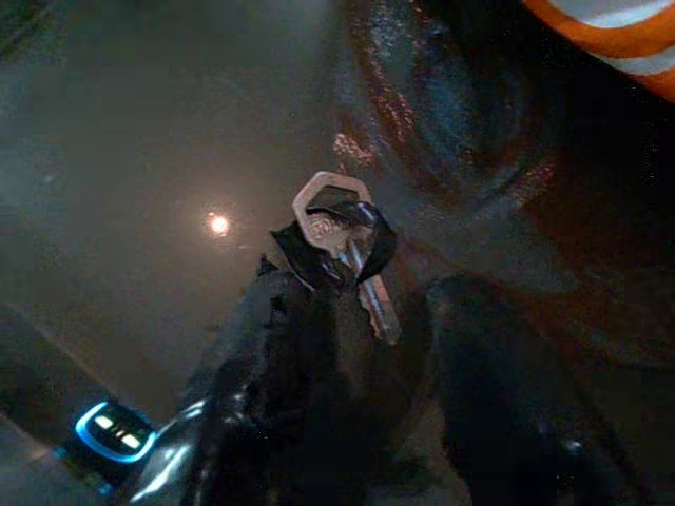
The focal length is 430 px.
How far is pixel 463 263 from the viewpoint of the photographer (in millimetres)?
119

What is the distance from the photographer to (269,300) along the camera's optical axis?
0.080 meters

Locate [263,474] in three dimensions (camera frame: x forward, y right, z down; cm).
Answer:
(6.4, -1.1, 3.4)

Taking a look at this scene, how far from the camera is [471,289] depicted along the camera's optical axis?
0.089 meters

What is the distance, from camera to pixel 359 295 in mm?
115

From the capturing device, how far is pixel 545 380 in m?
0.063

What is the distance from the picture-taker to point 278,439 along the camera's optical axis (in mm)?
69

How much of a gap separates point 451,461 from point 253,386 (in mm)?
38

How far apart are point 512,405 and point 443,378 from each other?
0.016 meters

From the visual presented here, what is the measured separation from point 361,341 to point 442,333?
3.7 centimetres

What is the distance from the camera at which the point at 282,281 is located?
93mm

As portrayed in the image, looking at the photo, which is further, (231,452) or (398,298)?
(398,298)

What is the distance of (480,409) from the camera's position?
0.072m

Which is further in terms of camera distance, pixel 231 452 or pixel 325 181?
pixel 325 181

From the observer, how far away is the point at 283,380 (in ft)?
0.235

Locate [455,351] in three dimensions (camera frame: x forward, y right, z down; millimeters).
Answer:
(78, 22, 19)

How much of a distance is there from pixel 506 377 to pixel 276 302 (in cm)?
4.2

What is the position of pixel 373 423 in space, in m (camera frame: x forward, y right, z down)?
(0.114, 0.010, 0.047)
